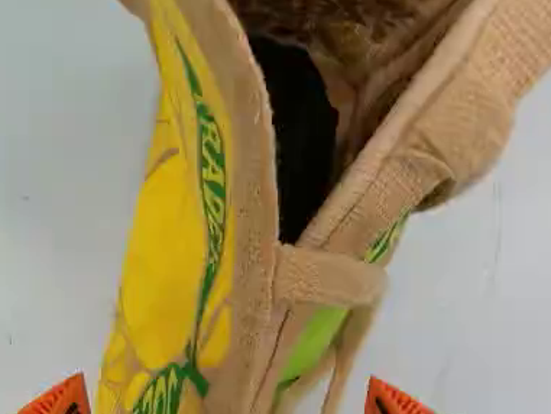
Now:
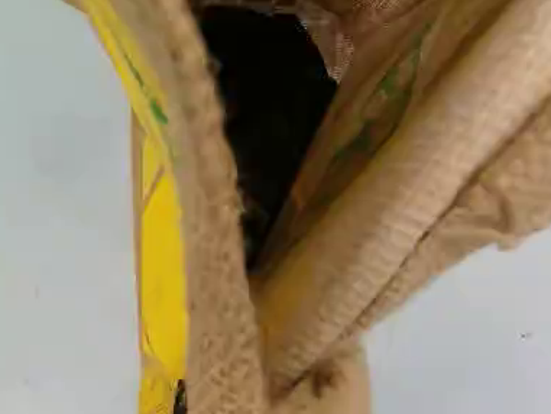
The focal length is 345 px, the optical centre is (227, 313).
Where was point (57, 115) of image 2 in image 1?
[29, 134]
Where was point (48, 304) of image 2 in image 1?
[22, 358]
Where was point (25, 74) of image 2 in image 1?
out of view
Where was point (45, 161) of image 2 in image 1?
[16, 189]
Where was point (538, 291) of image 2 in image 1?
out of view
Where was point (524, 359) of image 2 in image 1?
out of view
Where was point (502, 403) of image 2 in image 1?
out of view
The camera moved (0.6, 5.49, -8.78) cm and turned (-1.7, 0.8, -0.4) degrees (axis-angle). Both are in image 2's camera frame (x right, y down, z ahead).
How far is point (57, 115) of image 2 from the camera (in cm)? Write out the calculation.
Same point in image 1: (29, 134)
Lens distortion: small
Without the rotation = (29, 134) rotated by (1.7, -0.8, 0.4) degrees = (21, 118)
Shift in x = 21 - 57 = -36 px
Pixels from centre = 21 - 227 = -206 px
Depth = (focal length * move right - pixels from centre * move ahead) / shift = (345 * 0.6 - (-206) * (-8.78)) / (-36) = (207 - 1808.68) / (-36) = -1601.68 / (-36) = 44.5 cm
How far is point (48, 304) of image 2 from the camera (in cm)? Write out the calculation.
Same point in image 1: (22, 358)
Lens distortion: small
Without the rotation = (22, 358) rotated by (1.7, -0.8, 0.4) degrees = (16, 347)
Shift in y = 347 - 304 = 43 px
Pixels from centre = 347 - 313 = 34 px
Depth = (focal length * move down - pixels from centre * move ahead) / shift = (345 * 5.49 - 34 * (-8.78)) / 43 = (1894.05 - (-298.52)) / 43 = 2192.57 / 43 = 51.0 cm
